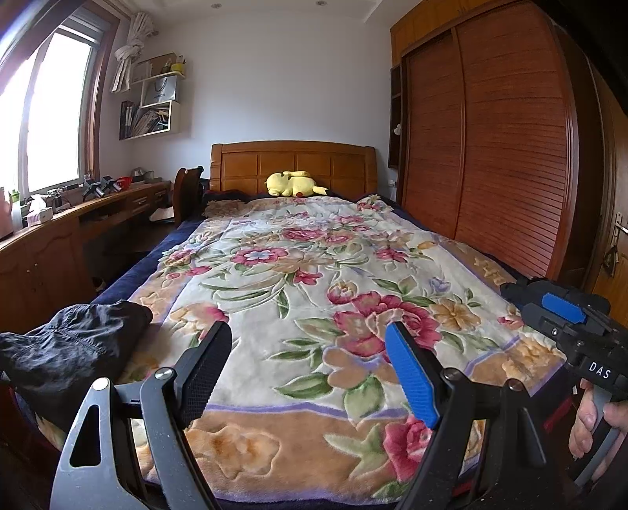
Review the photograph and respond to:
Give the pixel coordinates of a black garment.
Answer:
(75, 349)

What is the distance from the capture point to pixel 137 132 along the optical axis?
4.634ft

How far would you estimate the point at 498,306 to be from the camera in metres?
0.542

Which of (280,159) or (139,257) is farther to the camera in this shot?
(280,159)

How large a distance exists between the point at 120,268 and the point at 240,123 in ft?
4.870

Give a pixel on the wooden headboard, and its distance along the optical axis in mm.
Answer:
[293,161], 1881 mm

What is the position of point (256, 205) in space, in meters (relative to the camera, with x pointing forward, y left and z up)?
(1.650, 0.368, 0.432)

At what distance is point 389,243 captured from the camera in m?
1.015

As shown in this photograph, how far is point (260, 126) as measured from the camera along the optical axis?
1.787 m

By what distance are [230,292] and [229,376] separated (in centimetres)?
31.1

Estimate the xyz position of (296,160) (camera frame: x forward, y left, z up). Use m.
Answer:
(1.882, 0.099, 0.883)

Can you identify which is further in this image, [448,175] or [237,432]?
[448,175]

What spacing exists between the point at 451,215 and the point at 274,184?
49.84 inches

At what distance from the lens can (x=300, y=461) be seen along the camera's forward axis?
0.234 metres

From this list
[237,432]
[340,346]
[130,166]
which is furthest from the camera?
[130,166]

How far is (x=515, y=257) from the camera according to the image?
0.756m

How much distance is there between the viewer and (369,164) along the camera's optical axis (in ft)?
6.400

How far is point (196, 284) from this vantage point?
682 mm

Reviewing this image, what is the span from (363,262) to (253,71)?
6.289ft

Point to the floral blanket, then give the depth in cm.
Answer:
(298, 275), 77.1 cm
